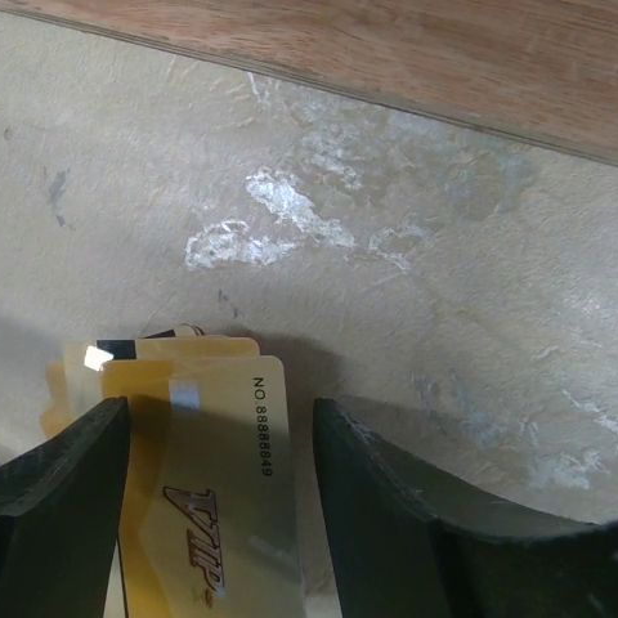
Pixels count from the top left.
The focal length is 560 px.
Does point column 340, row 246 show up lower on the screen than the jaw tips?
No
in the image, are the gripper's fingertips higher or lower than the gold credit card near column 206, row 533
Higher
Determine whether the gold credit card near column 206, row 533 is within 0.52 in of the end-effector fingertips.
No
